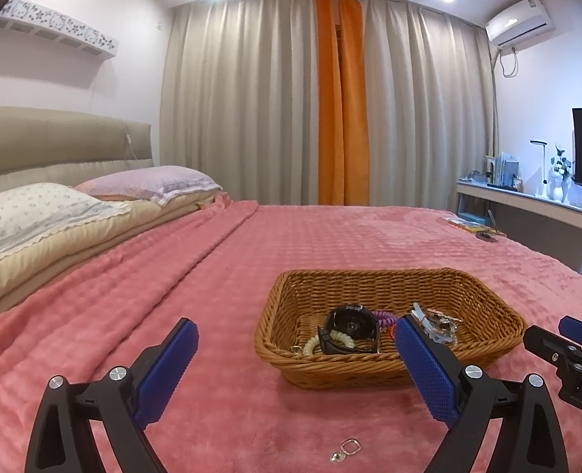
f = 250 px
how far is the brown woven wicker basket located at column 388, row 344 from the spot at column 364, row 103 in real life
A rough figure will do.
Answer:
2.09m.
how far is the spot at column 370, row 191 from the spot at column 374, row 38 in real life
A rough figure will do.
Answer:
1.44m.
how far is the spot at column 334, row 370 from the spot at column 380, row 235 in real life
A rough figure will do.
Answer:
0.67m.
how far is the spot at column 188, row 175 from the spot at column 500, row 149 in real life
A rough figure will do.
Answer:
2.63m.
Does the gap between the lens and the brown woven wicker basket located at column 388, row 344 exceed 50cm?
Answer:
Nope.
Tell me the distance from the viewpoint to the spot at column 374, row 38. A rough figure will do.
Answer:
1.66m.
